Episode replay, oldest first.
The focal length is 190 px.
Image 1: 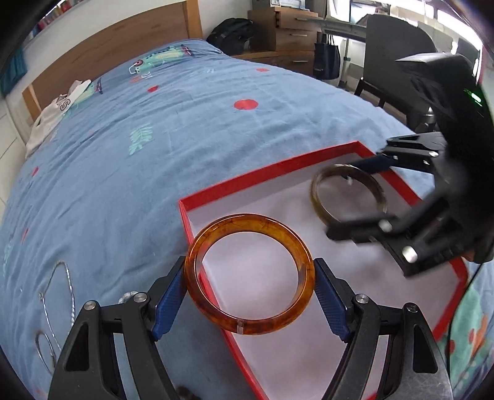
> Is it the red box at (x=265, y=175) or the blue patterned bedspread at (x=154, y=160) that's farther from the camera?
the blue patterned bedspread
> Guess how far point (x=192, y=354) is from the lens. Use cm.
10.5 cm from the camera.
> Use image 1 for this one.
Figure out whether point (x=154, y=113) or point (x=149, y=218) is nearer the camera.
The nearer one is point (x=149, y=218).
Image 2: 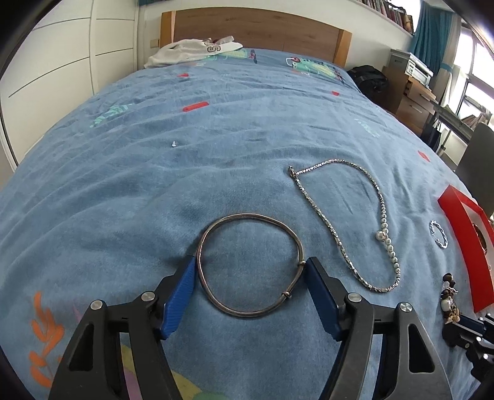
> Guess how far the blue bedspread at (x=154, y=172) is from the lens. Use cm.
Around 14.9 cm.
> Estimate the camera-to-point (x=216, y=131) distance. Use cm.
Roughly 20.7 cm from the viewpoint.
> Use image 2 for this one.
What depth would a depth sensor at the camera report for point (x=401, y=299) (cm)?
I'd say 9.8 cm.
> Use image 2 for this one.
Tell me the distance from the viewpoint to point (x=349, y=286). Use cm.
10.6 cm.
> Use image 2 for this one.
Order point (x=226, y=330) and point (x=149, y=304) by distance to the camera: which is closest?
Looks like point (x=149, y=304).
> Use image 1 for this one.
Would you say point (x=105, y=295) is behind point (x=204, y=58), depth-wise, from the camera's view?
no
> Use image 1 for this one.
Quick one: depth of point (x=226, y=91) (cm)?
36.2 cm, roughly.
